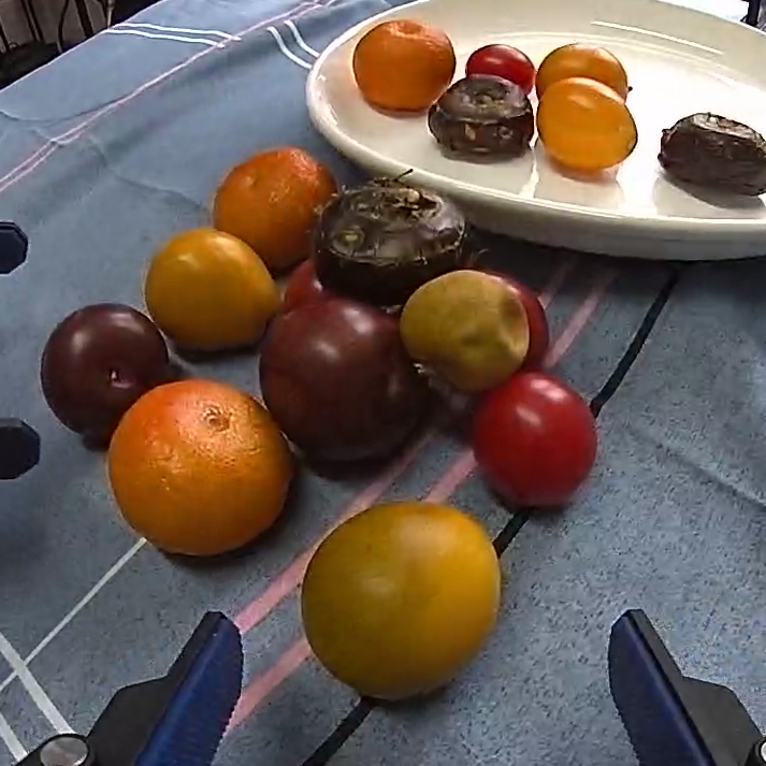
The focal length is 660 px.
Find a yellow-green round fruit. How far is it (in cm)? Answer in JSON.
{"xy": [402, 586], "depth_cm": 11.6}
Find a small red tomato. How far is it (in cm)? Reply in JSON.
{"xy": [533, 431], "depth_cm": 14.3}
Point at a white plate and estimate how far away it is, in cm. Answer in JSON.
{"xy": [689, 62], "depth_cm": 29.0}
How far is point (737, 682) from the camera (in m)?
0.127
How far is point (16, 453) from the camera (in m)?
0.133
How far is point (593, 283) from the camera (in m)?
0.202
